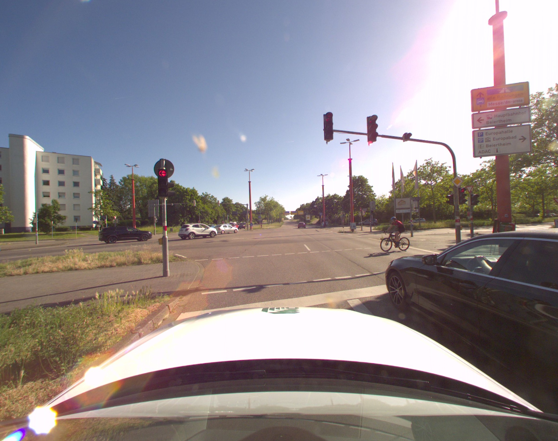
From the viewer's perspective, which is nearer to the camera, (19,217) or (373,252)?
(373,252)

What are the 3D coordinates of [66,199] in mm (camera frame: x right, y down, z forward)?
(-50964, -4868, 54111)

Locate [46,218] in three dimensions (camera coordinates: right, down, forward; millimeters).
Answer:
(-45836, -306, 44435)

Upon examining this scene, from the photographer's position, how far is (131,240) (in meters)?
23.1

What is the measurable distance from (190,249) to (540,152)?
112ft

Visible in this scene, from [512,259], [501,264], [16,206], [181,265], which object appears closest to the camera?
[512,259]

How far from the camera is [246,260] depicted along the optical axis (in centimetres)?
949

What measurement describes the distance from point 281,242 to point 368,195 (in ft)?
177

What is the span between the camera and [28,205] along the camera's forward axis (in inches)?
1896

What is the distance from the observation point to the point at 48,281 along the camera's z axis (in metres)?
6.68

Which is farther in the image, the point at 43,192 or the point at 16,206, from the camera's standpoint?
the point at 43,192

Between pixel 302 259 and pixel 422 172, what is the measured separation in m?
37.2

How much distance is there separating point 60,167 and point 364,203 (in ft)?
255

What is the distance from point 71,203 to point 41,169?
931 cm

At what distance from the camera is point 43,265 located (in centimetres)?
840

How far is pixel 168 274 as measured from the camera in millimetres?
6816

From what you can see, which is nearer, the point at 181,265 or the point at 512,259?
the point at 512,259

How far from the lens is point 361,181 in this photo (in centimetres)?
6564

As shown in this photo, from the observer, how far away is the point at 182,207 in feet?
205

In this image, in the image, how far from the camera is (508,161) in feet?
86.9

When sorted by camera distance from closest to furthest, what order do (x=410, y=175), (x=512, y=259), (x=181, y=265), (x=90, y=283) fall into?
1. (x=512, y=259)
2. (x=90, y=283)
3. (x=181, y=265)
4. (x=410, y=175)

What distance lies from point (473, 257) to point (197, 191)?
69.4 metres

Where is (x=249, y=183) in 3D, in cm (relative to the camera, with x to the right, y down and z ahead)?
(-632, -769, 4828)
